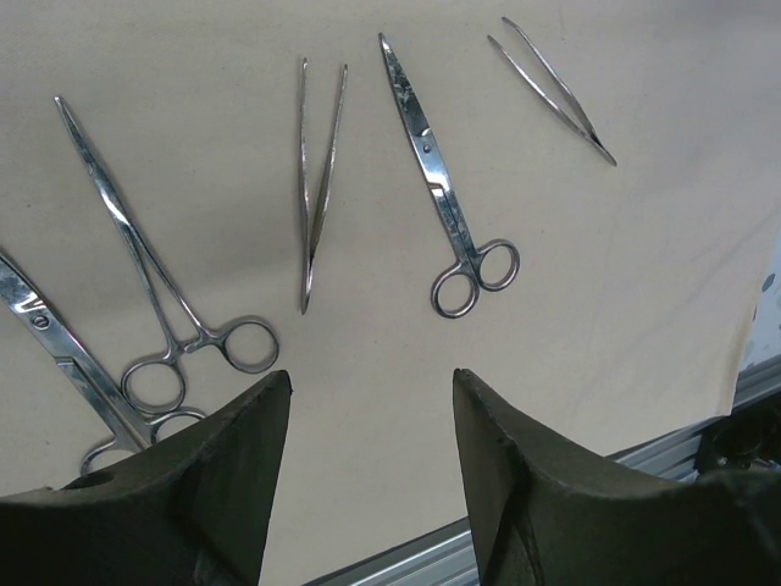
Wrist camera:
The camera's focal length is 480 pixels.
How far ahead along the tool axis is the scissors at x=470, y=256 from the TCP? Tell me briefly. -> 9.3 cm from the fingertips.
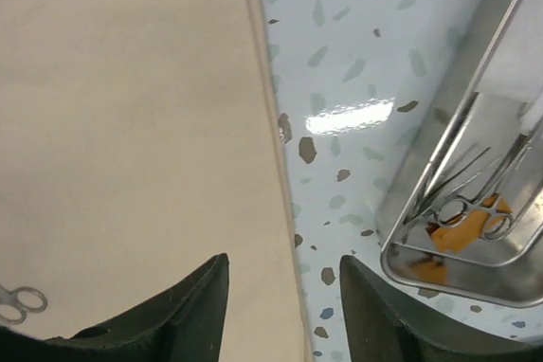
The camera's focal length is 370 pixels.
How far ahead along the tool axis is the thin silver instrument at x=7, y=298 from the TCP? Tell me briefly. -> 6.9 cm from the fingertips.
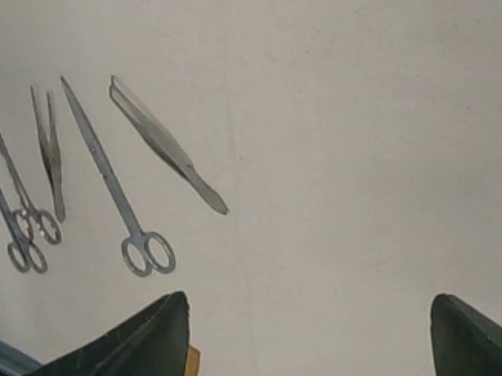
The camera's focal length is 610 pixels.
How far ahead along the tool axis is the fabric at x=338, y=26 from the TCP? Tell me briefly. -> 13.4 cm from the fingertips.
